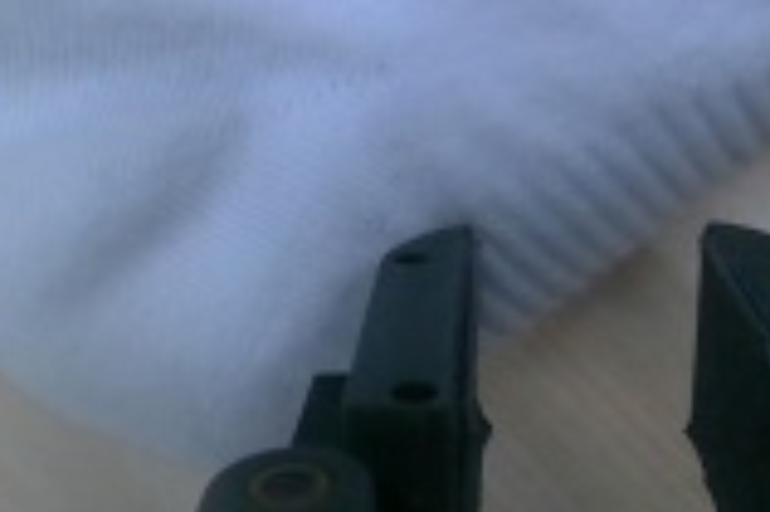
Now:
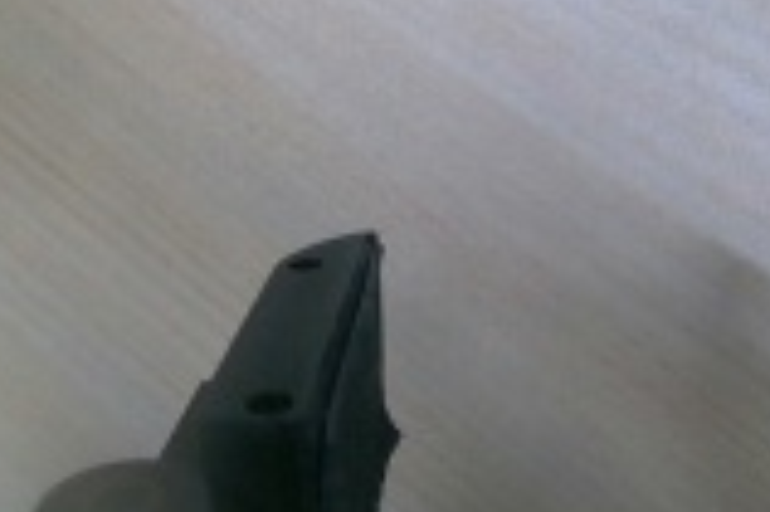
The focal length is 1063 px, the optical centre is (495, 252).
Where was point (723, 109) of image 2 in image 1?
out of view
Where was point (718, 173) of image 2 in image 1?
out of view
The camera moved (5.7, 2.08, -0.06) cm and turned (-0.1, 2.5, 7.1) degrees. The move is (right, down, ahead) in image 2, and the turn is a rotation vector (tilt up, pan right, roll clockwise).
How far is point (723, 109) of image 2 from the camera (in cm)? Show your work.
In image 1: out of view, so can't triangulate
Estimated depth ≈ 12.6 cm
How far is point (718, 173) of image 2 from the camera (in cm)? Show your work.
In image 1: out of view, so can't triangulate
Estimated depth ≈ 12.6 cm
